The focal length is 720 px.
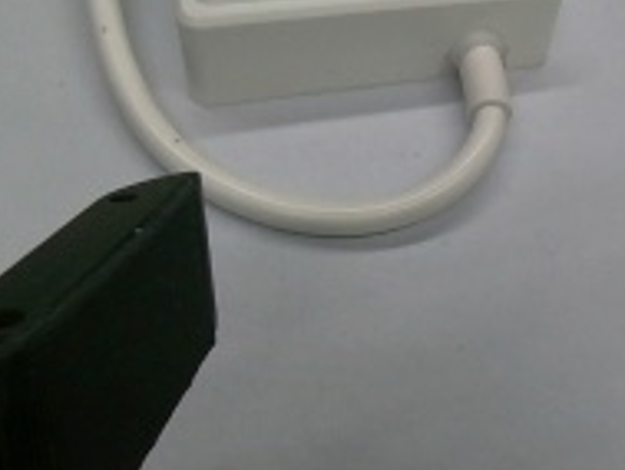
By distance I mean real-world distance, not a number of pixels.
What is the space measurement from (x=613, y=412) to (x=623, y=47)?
0.323ft

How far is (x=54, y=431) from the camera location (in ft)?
0.235

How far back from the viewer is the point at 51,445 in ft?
0.234

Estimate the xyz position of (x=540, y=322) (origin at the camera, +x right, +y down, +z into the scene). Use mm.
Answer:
(45, 18, 138)

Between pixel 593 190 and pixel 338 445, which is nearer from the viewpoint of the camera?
pixel 338 445

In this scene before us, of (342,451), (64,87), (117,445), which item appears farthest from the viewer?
(64,87)

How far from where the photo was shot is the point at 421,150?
161 millimetres

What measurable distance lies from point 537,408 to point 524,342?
1.3 cm

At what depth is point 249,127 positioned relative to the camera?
0.165m

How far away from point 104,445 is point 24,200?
0.091 meters

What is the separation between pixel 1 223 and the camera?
15.5 centimetres

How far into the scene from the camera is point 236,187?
150mm

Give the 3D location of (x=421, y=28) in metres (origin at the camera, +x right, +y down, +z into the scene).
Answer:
(0.024, -0.046, 0.157)

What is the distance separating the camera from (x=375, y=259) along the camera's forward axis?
0.483 feet

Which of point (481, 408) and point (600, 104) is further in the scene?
point (600, 104)

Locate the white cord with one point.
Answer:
[262, 203]

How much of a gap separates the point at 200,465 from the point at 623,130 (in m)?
0.117

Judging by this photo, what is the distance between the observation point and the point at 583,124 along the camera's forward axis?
16.3 centimetres
